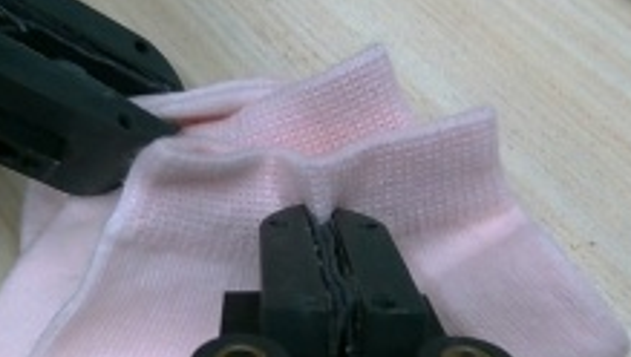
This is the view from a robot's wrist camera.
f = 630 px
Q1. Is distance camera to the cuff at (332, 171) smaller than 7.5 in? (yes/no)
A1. Yes.

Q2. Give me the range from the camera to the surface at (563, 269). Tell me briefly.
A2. Depth: 4 in.

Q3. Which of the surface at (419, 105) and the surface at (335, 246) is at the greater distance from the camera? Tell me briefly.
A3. The surface at (419, 105) is farther.

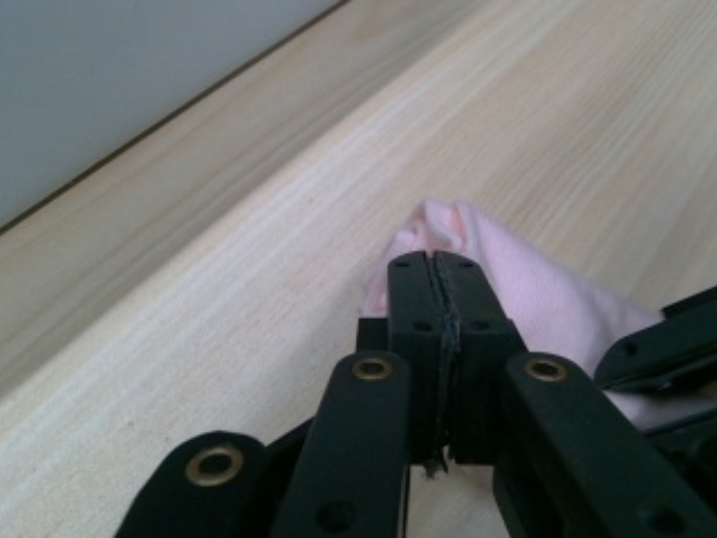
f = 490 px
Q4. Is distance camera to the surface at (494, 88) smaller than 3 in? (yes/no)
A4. No.

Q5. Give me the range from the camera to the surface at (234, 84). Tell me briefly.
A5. Depth: 7 in.

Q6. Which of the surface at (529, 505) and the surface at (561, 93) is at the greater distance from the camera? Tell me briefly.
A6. The surface at (561, 93) is farther.

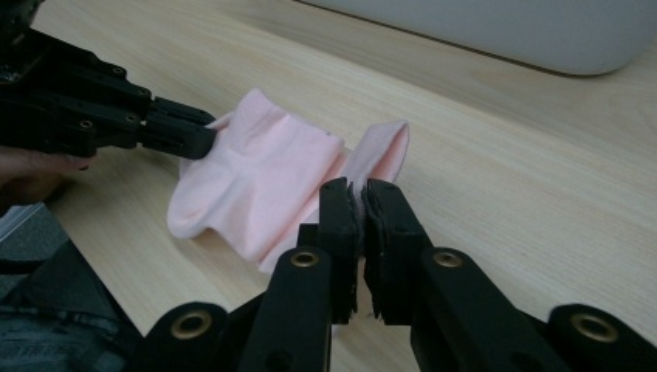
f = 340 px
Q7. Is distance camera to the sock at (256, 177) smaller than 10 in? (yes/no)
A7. Yes.

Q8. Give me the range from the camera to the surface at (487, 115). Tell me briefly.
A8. Depth: 8 in.

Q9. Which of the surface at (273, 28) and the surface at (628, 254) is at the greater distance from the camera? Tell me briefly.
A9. The surface at (273, 28) is farther.

